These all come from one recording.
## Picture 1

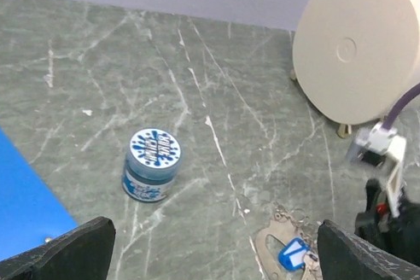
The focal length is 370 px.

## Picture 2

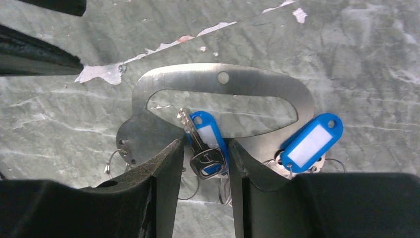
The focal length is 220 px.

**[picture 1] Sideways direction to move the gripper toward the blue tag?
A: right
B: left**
A: right

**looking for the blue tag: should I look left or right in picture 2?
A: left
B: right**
B: right

